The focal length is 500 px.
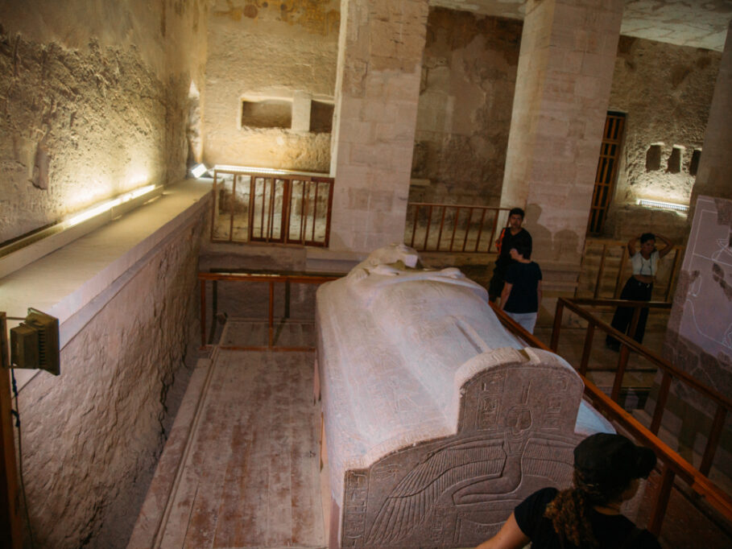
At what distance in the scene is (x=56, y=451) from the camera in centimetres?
219

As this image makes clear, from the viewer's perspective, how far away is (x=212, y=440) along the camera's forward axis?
3.55 meters

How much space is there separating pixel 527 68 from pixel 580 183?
1.64m

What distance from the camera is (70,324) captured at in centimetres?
218

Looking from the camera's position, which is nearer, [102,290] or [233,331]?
[102,290]

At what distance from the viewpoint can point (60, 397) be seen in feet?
7.23

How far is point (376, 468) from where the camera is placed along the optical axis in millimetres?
2078

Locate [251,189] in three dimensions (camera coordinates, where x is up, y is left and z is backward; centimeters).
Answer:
(97, 130, -570)

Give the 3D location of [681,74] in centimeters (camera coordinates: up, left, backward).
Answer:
(400, -630, -997)

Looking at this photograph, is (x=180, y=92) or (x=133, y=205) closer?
(x=133, y=205)

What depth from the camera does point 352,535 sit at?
2.15m

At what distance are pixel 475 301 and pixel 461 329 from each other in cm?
49

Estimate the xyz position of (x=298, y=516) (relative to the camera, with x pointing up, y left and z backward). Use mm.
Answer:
(-1422, 397, -2938)

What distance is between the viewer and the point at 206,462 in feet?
10.9

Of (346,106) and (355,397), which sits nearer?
(355,397)

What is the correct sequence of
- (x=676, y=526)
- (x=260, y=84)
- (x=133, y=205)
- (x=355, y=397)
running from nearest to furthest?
1. (x=355, y=397)
2. (x=676, y=526)
3. (x=133, y=205)
4. (x=260, y=84)

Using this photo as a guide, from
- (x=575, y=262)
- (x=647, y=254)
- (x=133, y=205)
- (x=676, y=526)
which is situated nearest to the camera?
(x=676, y=526)

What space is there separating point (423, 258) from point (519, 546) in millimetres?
5093

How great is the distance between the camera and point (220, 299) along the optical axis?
608cm

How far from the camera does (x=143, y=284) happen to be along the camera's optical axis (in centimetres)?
352

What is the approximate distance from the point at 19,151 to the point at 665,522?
4198 mm

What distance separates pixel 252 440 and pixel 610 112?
9609 millimetres

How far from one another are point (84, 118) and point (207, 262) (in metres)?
2.74
